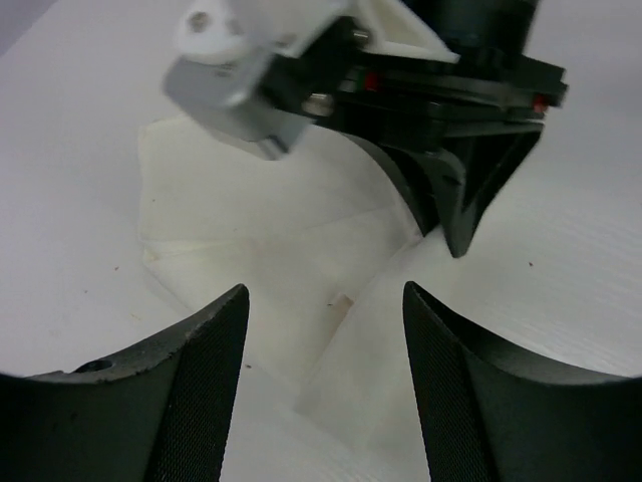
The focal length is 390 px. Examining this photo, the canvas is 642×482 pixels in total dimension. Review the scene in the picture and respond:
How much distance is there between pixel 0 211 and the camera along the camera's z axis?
13.90 inches

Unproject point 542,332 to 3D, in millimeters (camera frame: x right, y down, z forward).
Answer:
(118, 49, 213)

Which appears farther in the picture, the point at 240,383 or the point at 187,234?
the point at 187,234

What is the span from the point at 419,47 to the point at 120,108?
0.350m

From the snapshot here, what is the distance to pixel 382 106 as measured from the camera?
137 mm

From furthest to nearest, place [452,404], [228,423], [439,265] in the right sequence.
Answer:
[439,265] → [228,423] → [452,404]

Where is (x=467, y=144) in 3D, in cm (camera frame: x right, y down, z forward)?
(5.8, -4.0, 16.0)

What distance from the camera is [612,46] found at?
0.273m

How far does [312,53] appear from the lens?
0.303ft

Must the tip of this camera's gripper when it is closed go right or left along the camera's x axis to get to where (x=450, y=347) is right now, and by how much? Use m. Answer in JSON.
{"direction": "right", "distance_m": 0.031}

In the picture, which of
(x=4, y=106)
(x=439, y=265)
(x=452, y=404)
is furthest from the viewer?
(x=4, y=106)

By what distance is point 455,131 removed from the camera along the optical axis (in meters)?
0.133

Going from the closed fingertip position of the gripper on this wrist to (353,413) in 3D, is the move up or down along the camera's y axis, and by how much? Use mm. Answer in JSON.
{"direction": "down", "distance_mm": 76}

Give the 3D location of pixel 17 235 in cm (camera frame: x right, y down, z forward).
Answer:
(-26.7, -0.6, 33.5)

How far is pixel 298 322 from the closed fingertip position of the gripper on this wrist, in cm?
10.3

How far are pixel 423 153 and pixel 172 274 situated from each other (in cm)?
21.3

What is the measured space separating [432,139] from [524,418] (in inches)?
3.72

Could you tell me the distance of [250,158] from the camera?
308mm

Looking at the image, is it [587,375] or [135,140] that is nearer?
[587,375]

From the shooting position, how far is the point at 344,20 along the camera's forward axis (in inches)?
3.71

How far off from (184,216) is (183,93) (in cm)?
21.6

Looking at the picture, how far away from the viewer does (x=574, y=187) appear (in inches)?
9.48

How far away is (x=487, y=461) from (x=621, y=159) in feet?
0.806

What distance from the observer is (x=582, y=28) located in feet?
0.935

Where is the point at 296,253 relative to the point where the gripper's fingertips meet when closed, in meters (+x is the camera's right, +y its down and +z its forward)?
(-0.019, -0.011, 0.116)

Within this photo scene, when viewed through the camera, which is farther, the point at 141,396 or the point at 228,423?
the point at 228,423

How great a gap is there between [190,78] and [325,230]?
0.575 feet
